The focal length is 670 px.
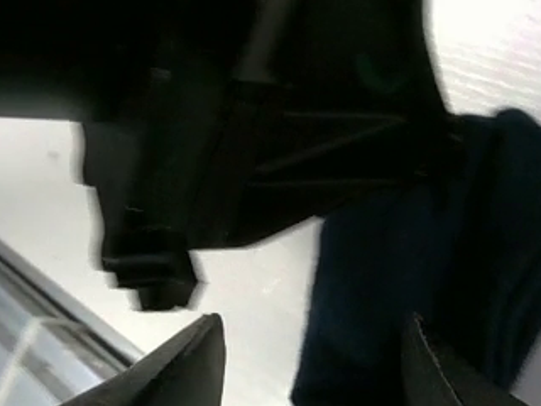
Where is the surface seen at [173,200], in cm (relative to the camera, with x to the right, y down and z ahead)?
(-1.6, 0.0, 11.0)

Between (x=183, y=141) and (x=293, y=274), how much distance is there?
0.396ft

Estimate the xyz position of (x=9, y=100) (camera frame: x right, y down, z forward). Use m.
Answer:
(-0.037, -0.014, 0.100)

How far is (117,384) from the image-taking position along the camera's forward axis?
0.106 metres

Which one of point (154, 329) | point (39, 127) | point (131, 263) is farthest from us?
point (39, 127)

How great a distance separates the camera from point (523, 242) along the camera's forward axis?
15.6 cm

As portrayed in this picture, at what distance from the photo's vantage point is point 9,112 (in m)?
0.105

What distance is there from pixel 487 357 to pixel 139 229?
0.287ft

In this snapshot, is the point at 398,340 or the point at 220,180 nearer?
the point at 220,180

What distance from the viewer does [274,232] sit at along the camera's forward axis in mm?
148

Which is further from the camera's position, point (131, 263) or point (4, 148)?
point (4, 148)

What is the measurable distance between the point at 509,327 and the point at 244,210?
68 mm

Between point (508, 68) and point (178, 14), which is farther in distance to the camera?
point (508, 68)

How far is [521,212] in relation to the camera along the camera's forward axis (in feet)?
0.522

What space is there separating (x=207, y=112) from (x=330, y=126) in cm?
4.8

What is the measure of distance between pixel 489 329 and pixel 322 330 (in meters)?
0.044

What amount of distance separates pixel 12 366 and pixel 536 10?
0.779 ft

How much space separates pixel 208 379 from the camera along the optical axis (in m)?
0.135

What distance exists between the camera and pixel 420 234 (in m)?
0.168

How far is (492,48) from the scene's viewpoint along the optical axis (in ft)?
0.645

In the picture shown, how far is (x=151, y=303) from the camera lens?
117 mm

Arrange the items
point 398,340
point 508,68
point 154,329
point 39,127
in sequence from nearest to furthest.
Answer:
point 398,340, point 508,68, point 154,329, point 39,127

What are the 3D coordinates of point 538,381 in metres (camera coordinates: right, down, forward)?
(0.067, 0.045, 0.158)
